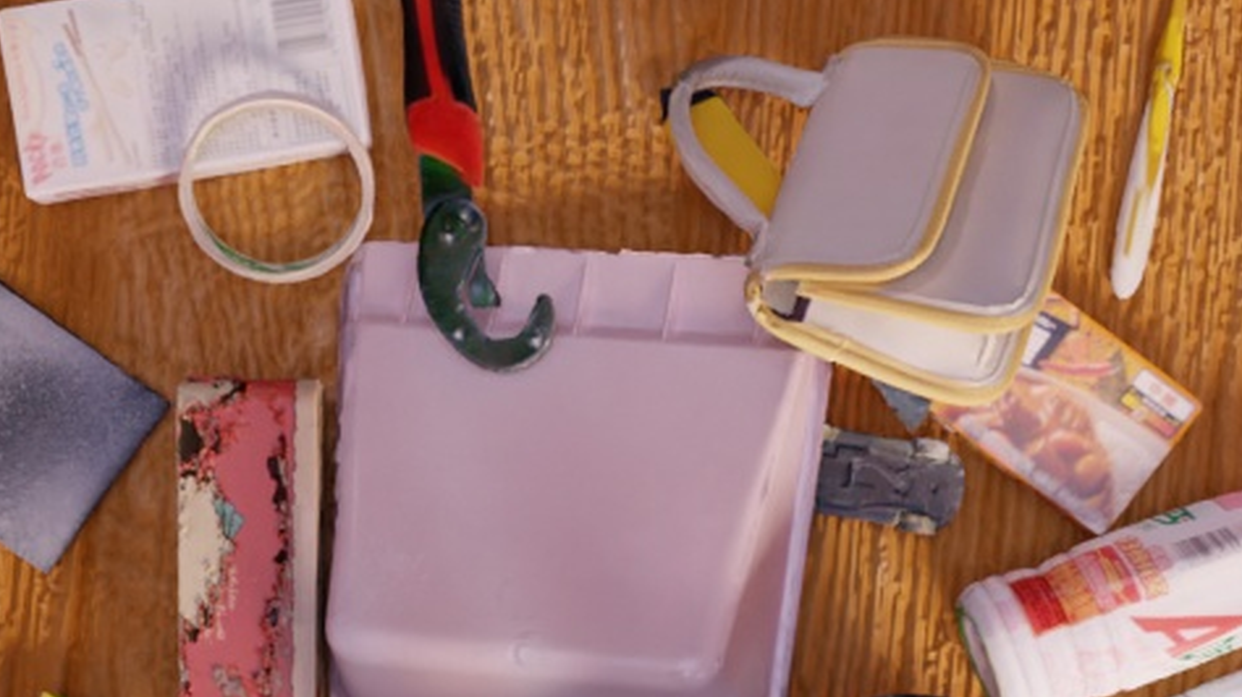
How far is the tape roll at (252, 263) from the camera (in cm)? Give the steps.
Endpoints: (176, 187), (376, 187)
Actual span: about 8.9 cm
Apparent span = 376 - 176 = 200 px
Focal length: about 2400 px
Distance = focal length * actual span / apparent span = 2400 * 8.9 / 200 = 106.8 cm
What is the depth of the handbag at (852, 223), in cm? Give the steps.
Endpoints: (667, 121), (1084, 121)
Actual span: about 17.5 cm
Apparent span = 1084 - 667 = 417 px
Distance = focal length * actual span / apparent span = 2400 * 17.5 / 417 = 100.7 cm
